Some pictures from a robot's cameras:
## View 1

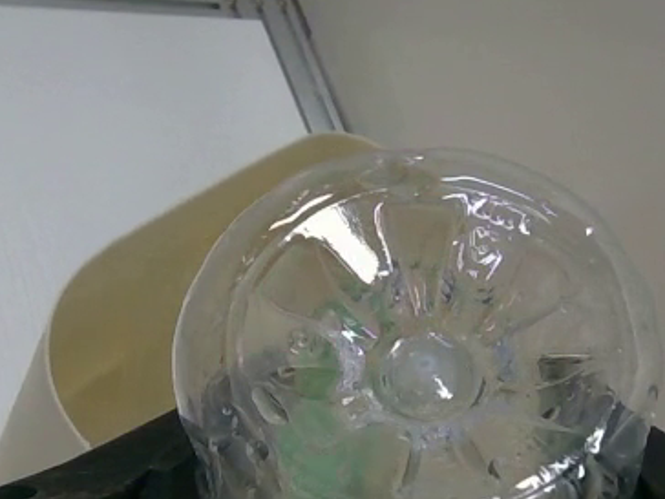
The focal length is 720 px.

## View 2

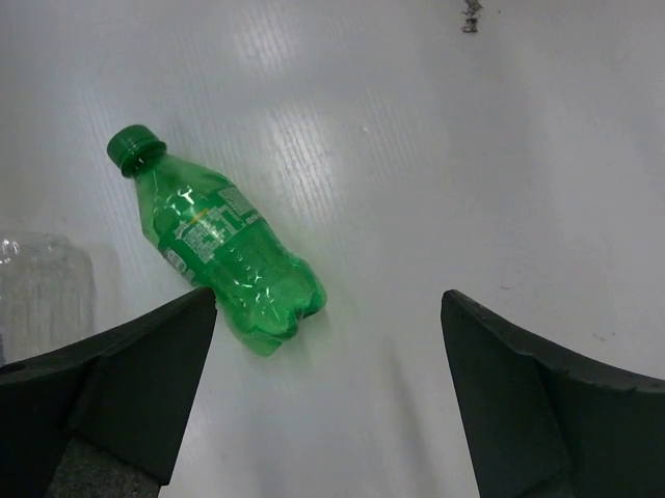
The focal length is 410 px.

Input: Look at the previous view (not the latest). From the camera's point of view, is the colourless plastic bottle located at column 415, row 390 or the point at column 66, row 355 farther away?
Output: the point at column 66, row 355
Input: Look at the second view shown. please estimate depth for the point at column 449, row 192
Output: about 29.7 cm
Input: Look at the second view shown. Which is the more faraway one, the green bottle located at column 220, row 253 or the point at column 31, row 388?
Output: the green bottle located at column 220, row 253
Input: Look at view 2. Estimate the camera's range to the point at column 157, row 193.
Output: about 23.3 cm
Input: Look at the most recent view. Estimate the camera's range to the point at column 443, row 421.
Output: about 28.6 cm
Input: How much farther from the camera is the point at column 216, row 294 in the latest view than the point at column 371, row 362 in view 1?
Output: 12.9 cm
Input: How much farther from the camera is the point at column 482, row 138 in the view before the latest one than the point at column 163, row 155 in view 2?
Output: 35.3 cm
